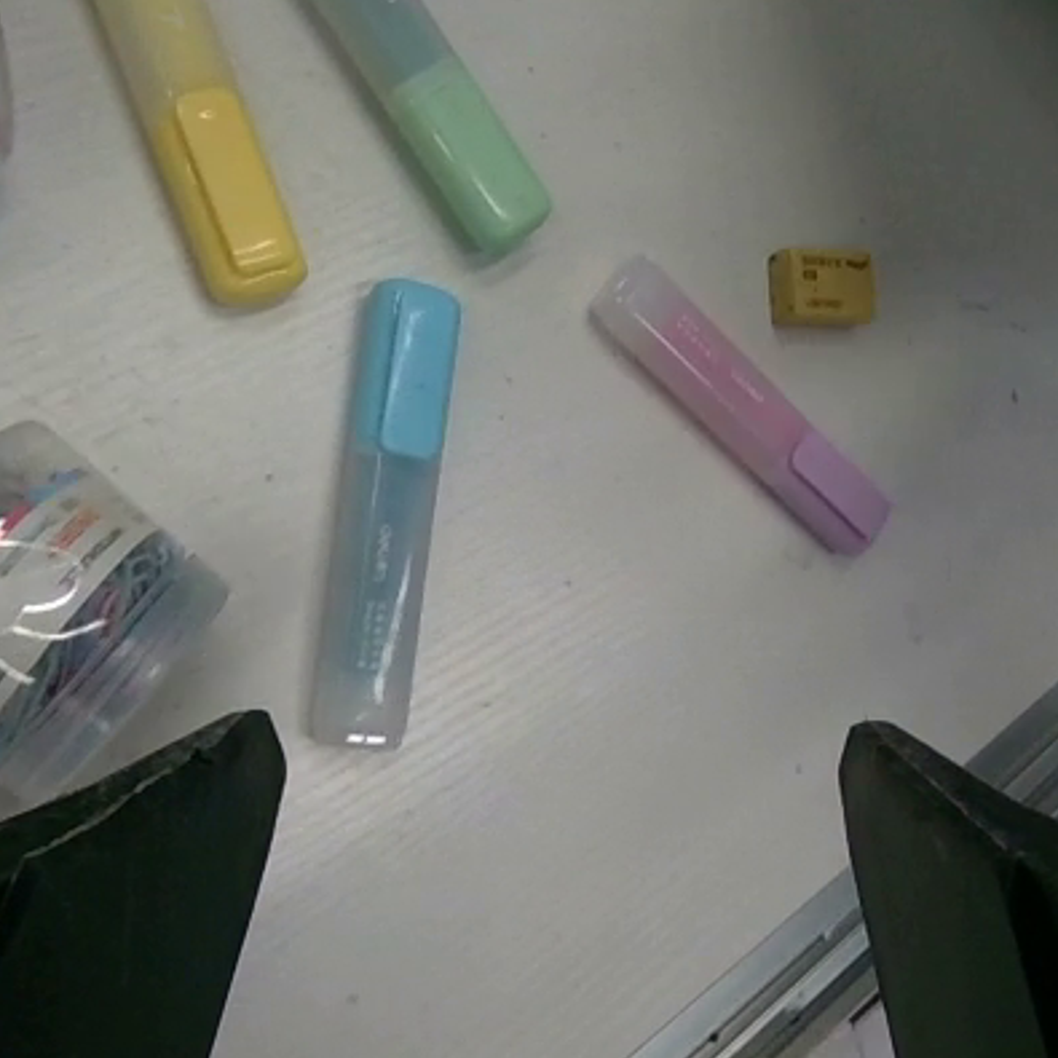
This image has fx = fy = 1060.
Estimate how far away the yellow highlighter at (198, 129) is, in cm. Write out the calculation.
Physical size ~ 2.3 cm
Endpoints: (152, 148), (247, 111)
Size in pixels = sqrt((247 - 152)**2 + (148 - 111)**2) = 102 px
Distance from the camera = focal length * physical size / size in pixels = 1060 * 2.3 / 102 = 23.9 cm
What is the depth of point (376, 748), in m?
0.27
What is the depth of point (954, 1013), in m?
0.10
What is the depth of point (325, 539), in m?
0.27
